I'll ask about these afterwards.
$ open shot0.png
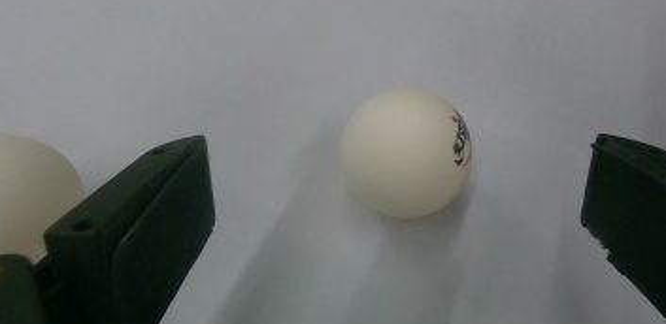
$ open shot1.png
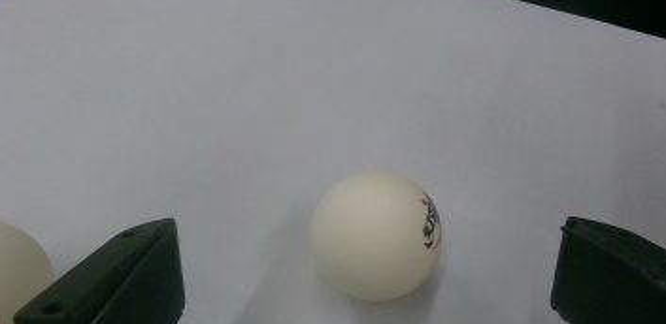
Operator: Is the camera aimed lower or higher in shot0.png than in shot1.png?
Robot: lower
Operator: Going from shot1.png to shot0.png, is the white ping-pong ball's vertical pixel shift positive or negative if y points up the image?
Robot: positive
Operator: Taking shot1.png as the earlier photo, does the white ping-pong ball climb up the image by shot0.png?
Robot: yes
